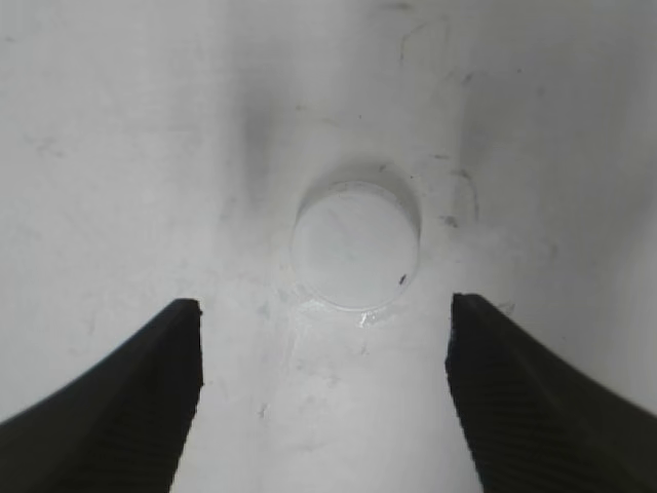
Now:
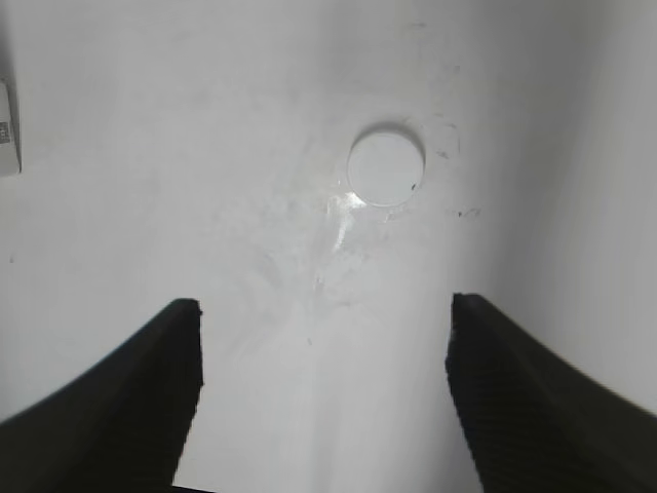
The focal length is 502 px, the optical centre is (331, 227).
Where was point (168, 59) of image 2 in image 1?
out of view
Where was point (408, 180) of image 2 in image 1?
[394, 271]
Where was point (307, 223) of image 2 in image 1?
[238, 330]
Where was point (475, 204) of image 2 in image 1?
[507, 300]
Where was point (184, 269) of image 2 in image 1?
hidden
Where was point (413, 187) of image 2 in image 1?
[402, 280]
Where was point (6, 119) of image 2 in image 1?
out of view
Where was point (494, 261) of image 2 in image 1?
hidden
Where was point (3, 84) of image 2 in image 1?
out of view
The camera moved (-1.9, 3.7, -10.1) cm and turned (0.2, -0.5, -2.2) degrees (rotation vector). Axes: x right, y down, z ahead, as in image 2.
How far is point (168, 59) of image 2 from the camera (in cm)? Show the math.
Same point in image 1: out of view, so can't triangulate
Depth by eye ≈ 25.7 cm
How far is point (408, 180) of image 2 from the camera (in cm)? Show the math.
Same point in image 1: (394, 271)
Lens distortion: small
With the camera's turn undone = (394, 271) rotated by (-0.2, 0.5, 2.2) degrees = (397, 275)
Shift in y = 275 - 180 = 95 px
Pixels from centre = 275 - 227 = 48 px
Depth = (focal length × move down - pixels from centre × move ahead) / shift = (502 × 3.7 - 48 × (-10.1)) / 95 = (1857.4 - (-484.8)) / 95 = 2342.2 / 95 = 24.7 cm
